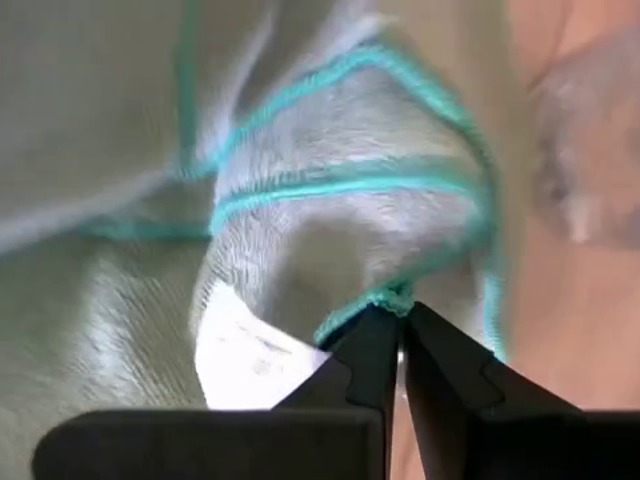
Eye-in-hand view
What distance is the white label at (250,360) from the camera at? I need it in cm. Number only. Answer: 13.4
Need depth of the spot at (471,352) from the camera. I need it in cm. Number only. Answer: 7.3
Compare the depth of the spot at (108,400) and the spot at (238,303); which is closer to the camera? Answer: spot at (238,303)
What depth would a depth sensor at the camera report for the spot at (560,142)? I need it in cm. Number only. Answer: 18.8
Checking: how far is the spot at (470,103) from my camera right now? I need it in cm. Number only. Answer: 17.1
